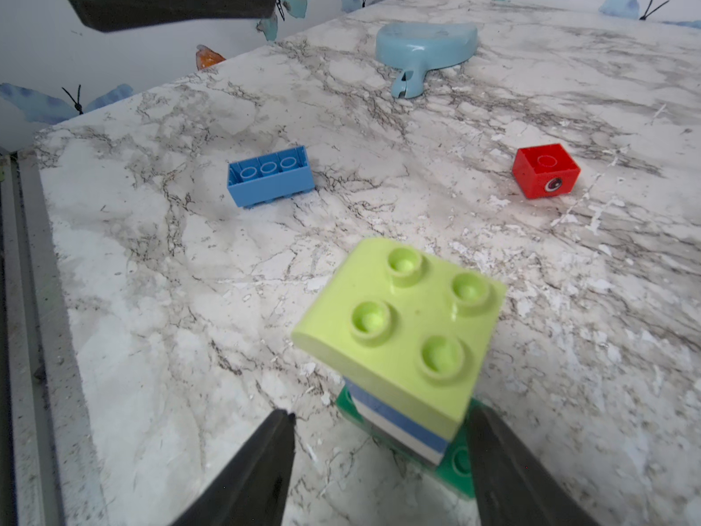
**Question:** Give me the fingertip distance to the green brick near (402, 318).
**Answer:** ~2 in

